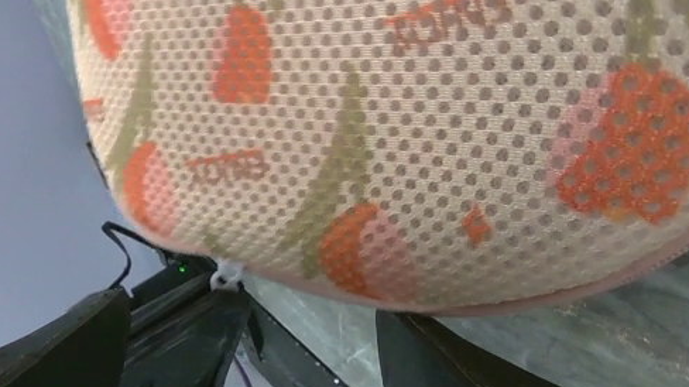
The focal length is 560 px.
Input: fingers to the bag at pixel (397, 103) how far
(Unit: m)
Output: 0.070 m, roughly.
